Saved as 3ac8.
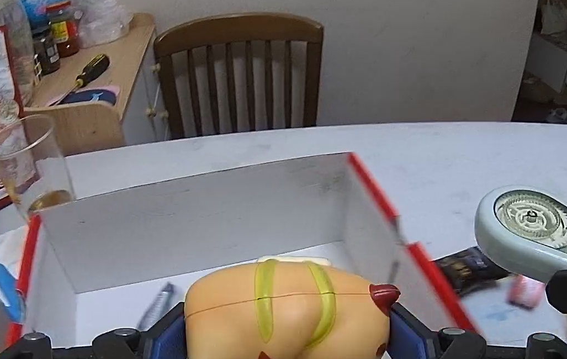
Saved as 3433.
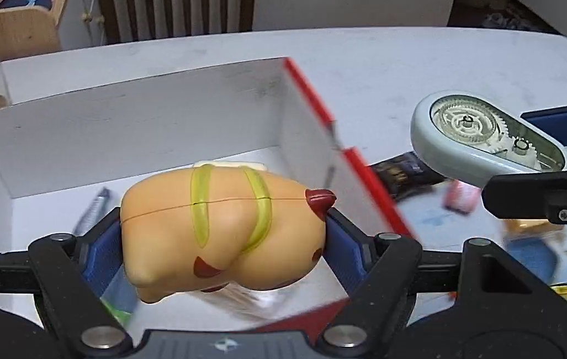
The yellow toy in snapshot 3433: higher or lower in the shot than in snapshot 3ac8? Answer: higher
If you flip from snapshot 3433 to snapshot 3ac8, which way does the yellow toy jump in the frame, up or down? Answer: down
